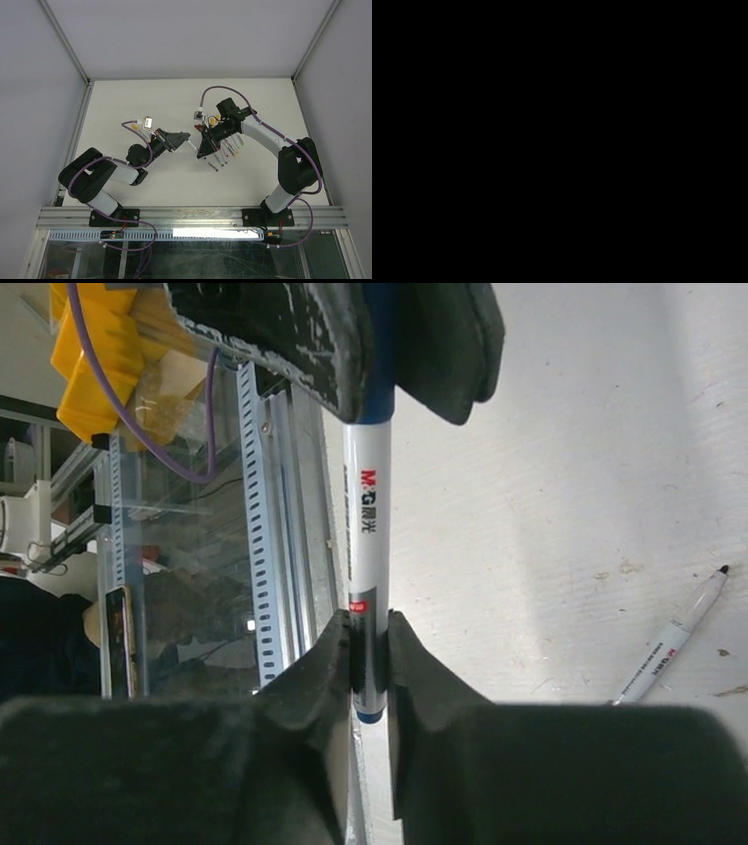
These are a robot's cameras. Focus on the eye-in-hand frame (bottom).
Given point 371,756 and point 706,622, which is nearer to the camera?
point 706,622

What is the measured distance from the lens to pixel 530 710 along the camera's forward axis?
0.034m

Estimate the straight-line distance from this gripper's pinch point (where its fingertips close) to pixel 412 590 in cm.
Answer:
16.7

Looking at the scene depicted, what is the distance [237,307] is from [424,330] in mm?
55

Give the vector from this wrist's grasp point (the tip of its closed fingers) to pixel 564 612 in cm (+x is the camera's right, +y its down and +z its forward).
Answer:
(10.3, 0.7, 9.6)

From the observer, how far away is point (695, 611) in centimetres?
20.3

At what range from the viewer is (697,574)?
0.206 meters

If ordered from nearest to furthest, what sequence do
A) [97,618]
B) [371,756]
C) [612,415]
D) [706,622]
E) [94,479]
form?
[706,622] → [612,415] → [371,756] → [94,479] → [97,618]

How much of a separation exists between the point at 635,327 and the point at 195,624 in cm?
49.2

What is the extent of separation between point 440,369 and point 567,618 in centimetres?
20.3

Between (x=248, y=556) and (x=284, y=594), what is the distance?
0.073 m

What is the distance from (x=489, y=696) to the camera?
27.3 centimetres

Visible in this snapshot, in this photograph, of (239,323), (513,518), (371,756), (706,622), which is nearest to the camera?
(239,323)

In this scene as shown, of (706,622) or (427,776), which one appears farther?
(706,622)

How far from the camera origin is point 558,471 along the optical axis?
250 millimetres

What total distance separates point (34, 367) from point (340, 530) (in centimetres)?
255.6

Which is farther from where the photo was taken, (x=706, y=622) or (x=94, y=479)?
(x=94, y=479)

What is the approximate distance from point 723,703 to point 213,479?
0.488 metres

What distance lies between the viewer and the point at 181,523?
0.563m

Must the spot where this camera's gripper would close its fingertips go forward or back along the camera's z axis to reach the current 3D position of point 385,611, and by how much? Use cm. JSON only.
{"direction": "back", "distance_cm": 3.0}

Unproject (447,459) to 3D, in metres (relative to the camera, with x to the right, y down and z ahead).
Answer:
(0.047, -0.071, 0.298)

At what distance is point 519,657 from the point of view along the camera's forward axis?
0.855 feet

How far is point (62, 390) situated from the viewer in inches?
87.69

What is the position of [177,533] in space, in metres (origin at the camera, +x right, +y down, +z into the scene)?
(-0.251, -0.042, 0.572)

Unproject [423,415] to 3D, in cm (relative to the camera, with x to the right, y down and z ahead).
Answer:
(3.3, -10.4, 31.2)

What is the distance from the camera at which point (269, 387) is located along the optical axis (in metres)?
0.425

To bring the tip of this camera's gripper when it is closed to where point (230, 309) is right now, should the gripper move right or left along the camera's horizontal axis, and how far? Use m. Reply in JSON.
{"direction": "left", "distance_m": 0.032}
